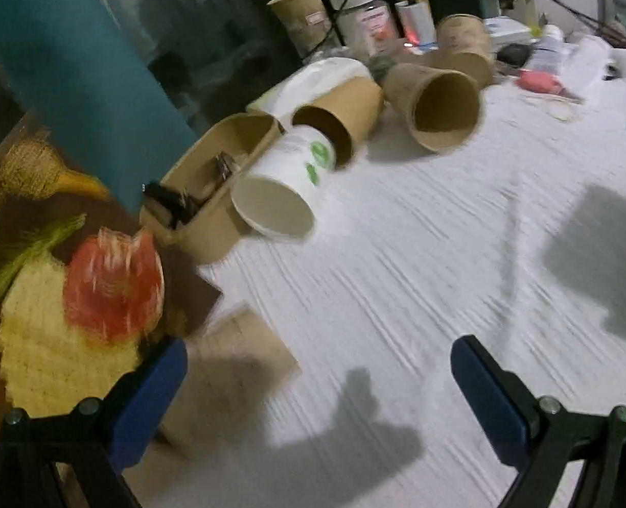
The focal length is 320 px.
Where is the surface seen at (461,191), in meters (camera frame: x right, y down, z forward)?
(0.118, -0.049, 0.225)

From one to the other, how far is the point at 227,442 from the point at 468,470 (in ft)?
0.526

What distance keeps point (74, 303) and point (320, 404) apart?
0.589 ft

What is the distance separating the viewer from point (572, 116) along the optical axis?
0.208 m

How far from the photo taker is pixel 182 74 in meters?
0.732

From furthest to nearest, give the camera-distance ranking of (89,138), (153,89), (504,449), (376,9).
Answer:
(376,9)
(153,89)
(89,138)
(504,449)

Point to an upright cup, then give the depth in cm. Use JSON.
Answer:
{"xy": [301, 19], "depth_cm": 34.3}

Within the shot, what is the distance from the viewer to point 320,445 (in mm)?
169

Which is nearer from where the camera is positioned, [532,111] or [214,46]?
[532,111]

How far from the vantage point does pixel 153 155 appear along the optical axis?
298 millimetres

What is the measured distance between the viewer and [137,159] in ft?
0.927

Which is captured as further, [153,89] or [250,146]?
[250,146]

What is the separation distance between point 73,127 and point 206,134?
16.3 centimetres

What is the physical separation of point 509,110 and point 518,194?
0.116 metres

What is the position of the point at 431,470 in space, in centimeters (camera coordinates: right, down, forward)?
(6.6, 12.2, 13.6)

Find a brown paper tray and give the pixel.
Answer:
(214, 185)

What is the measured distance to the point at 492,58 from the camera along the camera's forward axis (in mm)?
247

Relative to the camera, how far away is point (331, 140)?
0.282 metres

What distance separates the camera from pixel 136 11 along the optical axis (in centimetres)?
57.5

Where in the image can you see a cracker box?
[30, 287]
